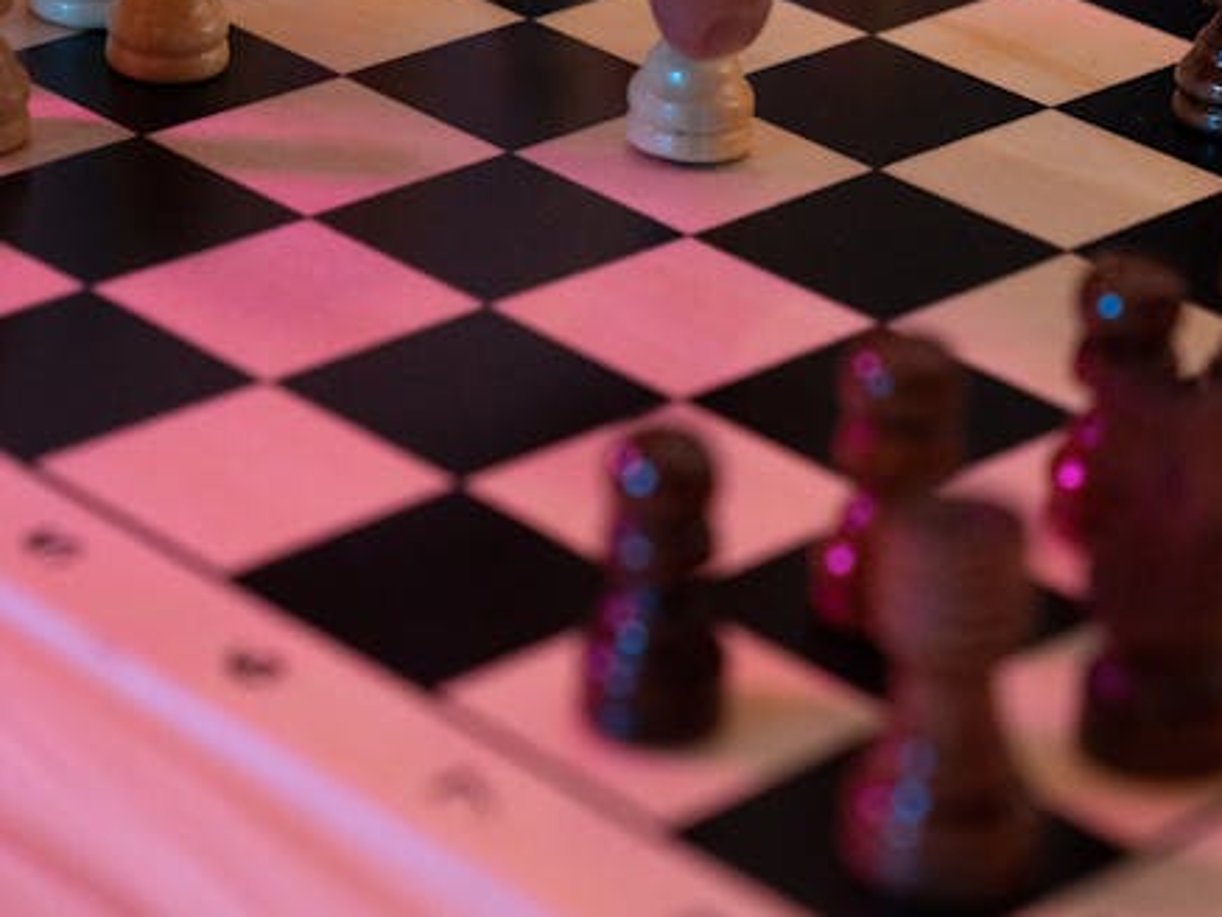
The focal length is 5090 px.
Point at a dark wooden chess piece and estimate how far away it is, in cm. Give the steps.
Pixel: (1173, 574)
Edges: (1161, 775), (1184, 381)
Size in the image = sqrt((1184 - 1161)**2 + (775 - 381)**2) = 395 px
True size ~ 4.1 cm
Distance = focal length * true size / size in the image = 5090 * 4.1 / 395 = 52.8 cm
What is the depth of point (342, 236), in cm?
63.9
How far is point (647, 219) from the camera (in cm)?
64.8
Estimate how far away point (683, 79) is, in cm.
66.1
